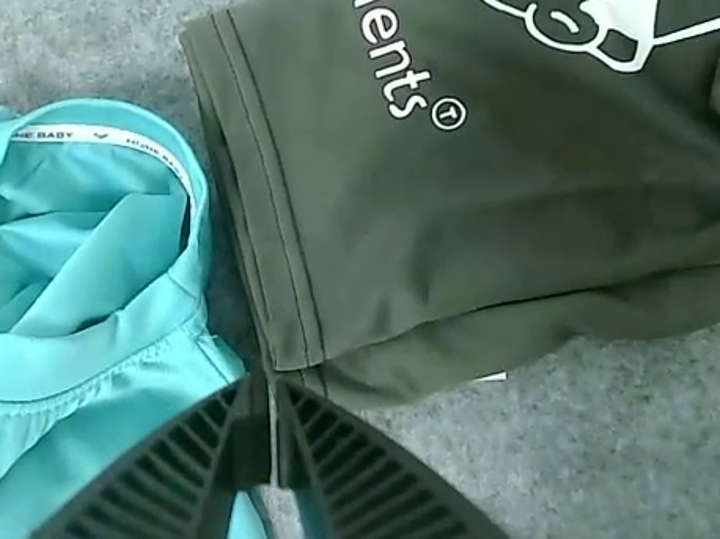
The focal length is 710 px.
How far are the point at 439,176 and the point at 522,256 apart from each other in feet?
0.143

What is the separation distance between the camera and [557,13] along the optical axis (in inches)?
10.57

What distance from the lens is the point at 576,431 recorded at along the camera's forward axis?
268 millimetres

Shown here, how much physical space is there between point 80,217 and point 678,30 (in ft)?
0.744

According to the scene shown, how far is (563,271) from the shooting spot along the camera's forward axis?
10.24 inches

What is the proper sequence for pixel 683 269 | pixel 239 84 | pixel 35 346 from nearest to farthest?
pixel 35 346
pixel 683 269
pixel 239 84

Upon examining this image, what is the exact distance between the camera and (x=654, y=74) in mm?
264

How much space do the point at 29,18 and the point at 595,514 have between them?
300 mm

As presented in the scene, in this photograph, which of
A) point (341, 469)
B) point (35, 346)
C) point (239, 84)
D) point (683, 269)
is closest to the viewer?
point (341, 469)

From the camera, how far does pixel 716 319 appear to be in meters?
0.257

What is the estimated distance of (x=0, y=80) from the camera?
29.3 cm

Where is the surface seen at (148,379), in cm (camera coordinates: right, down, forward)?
(-7.2, 3.8, 23.8)

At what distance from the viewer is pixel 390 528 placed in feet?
0.300

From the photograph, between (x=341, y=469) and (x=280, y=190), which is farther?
(x=280, y=190)

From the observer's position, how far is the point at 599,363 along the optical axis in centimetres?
26.9

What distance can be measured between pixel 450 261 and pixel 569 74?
8.1cm

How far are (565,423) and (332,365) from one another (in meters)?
0.088

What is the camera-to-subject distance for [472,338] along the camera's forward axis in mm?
269

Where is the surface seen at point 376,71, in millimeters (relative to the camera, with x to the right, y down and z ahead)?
(6, -77, 279)

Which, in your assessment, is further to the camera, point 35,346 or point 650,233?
point 650,233

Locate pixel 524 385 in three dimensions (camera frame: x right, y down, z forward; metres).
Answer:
(0.061, 0.044, 0.271)

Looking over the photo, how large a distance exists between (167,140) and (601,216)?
6.23 inches
